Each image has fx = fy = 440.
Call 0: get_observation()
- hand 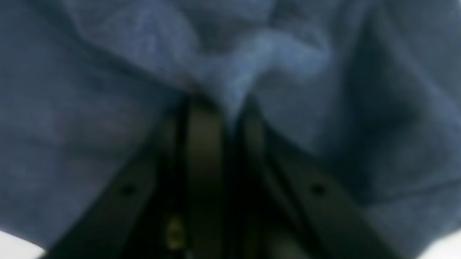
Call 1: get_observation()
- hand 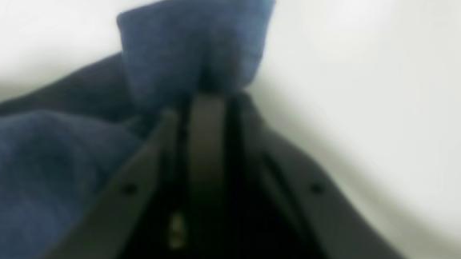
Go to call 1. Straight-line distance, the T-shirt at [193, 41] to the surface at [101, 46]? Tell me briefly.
Straight line: 4.9 centimeters.
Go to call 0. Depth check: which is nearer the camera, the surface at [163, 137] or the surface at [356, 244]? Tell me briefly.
It looks like the surface at [356, 244] is nearer.
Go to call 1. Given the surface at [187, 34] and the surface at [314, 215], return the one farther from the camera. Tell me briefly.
The surface at [187, 34] is the more distant one.
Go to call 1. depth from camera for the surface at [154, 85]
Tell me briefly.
The camera is 12.7 centimeters from the surface at [154, 85].
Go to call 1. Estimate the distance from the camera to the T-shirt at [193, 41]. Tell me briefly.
12.4 centimeters.
